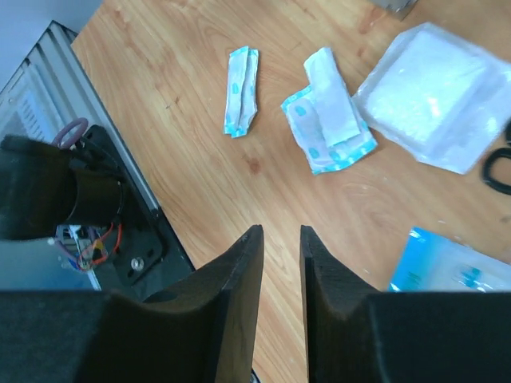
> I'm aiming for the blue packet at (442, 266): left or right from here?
Going by the photo, right.
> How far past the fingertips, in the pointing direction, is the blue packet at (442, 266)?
It's 1.3 in.
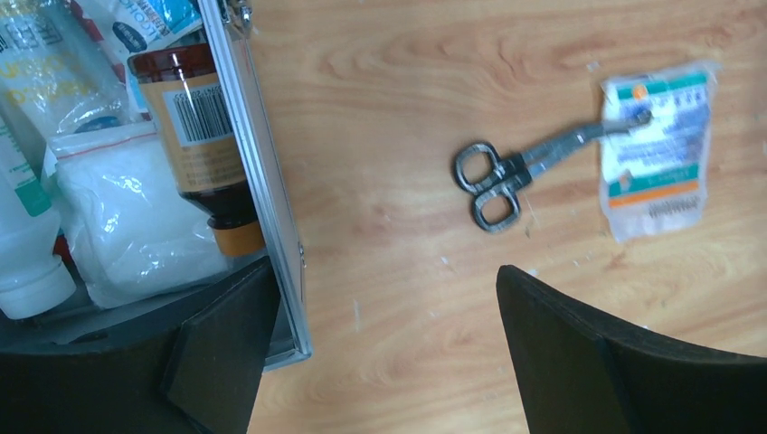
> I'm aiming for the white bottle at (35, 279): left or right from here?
Going by the photo, left.
